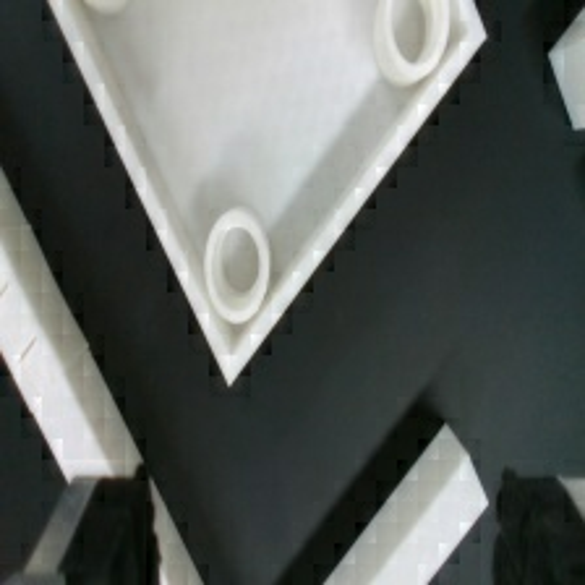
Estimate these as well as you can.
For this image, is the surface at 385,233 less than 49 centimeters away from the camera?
Yes
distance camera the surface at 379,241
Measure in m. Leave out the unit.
0.242
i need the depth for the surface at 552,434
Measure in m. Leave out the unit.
0.258
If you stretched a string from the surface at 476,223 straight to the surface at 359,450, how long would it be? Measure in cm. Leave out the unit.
10.3
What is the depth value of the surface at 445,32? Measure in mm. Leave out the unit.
204
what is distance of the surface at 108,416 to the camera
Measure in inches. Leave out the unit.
8.9
